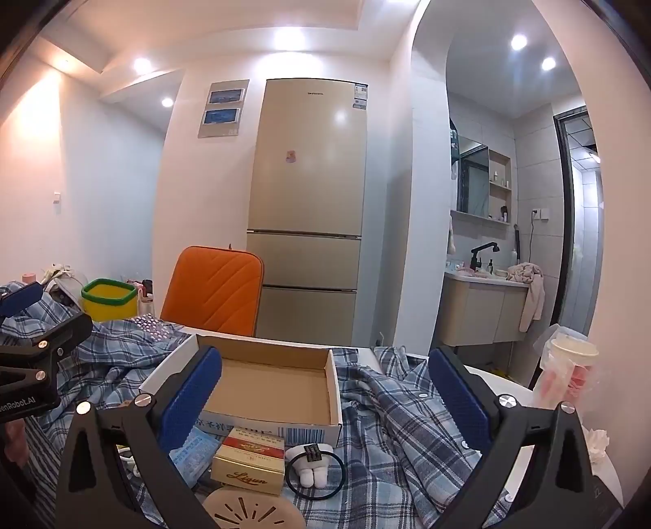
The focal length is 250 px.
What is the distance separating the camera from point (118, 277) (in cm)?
235.6

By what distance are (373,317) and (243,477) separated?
1635 mm

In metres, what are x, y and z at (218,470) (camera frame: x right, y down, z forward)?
(-0.082, 0.150, 0.134)

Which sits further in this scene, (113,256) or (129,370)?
(113,256)

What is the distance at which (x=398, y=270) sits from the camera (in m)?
1.32

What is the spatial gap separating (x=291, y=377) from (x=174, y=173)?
5.847ft

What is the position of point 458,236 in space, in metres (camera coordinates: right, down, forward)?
(0.981, -0.281, 1.643)

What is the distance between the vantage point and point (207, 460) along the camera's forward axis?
164 mm

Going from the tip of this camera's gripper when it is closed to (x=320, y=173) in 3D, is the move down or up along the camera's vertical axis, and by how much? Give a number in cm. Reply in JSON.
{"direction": "up", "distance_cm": 48.9}

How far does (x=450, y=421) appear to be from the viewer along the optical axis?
249 mm

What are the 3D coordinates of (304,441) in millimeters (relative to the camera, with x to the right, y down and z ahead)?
(-22, 182, 227)

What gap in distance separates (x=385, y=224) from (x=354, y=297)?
681 mm

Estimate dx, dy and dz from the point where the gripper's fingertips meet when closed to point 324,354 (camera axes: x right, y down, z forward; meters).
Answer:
(-0.001, 0.097, 0.274)

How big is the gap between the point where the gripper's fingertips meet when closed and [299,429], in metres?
0.16

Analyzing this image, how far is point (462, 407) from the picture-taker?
7.1 centimetres

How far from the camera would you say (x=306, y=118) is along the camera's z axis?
1.02 meters

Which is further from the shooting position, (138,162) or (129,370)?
(138,162)

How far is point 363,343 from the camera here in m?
1.75

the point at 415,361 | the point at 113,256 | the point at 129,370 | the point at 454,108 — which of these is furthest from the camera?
the point at 113,256

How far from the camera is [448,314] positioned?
1.34 m

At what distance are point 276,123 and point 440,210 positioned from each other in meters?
0.93

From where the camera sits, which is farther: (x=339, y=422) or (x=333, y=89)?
(x=333, y=89)

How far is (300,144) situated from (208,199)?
0.85 m

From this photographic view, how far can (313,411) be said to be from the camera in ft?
0.97

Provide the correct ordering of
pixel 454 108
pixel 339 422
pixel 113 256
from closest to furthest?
pixel 339 422 → pixel 454 108 → pixel 113 256

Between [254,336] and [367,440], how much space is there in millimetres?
378

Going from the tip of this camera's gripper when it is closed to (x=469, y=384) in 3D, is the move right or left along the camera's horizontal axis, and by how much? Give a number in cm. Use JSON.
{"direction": "right", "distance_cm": 5.1}
